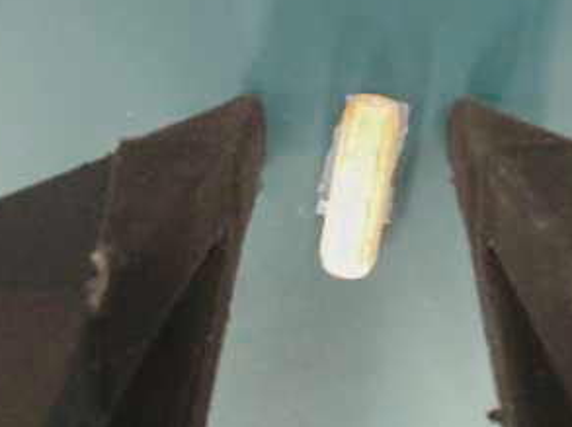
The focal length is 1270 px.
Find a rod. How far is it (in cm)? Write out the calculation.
Location: (360, 184)
Edge pixels: (335, 278), (381, 94)
Size in the image = √((381 − 335)² + (278 − 94)²) = 190 px
True size ≈ 2.5 cm
Depth = focal length × true size / size in the image = 1270 × 2.5 / 190 = 16.7 cm
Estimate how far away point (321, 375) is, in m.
0.180
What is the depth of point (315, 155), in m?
0.172
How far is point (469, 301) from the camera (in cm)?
17.7
